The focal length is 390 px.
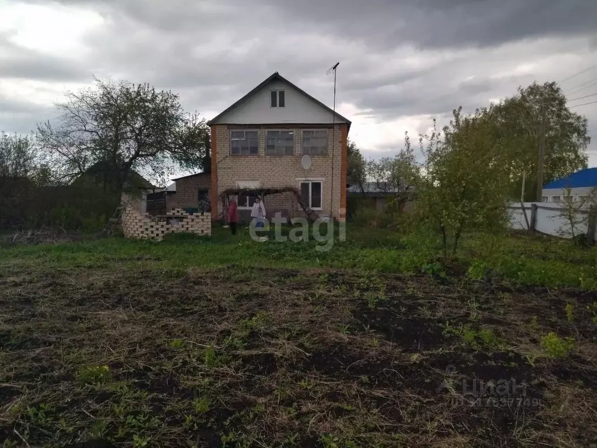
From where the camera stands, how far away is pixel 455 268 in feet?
25.5

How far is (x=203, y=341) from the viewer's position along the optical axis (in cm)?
438

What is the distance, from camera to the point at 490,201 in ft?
24.7

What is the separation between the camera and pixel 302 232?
14375 millimetres

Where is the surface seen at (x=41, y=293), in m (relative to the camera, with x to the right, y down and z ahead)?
(-4.06, 1.09, 6.21)

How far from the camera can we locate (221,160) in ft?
58.1

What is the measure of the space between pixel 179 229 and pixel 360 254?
6.14m

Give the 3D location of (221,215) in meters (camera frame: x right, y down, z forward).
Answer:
(-3.41, -0.38, 17.48)

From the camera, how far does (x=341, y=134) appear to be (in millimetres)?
17641

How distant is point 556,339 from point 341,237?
8.89 m

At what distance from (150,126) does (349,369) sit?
64.1 ft

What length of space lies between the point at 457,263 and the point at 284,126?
11626 millimetres

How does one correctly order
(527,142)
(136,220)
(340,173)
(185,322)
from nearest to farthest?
(185,322) < (136,220) < (340,173) < (527,142)

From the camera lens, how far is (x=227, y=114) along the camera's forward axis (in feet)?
57.4

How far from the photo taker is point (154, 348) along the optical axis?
4.21 meters

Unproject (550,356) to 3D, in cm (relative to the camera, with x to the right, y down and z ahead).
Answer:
(255, 134, 397)

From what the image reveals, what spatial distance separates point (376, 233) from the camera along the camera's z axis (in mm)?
13688

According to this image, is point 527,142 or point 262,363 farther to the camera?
point 527,142

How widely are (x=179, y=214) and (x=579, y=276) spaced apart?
42.4 feet

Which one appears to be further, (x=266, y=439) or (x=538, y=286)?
(x=538, y=286)

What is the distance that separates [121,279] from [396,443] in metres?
5.83

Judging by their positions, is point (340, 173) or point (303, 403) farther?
point (340, 173)

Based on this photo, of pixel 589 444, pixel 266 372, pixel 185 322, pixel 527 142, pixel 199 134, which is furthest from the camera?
pixel 527 142
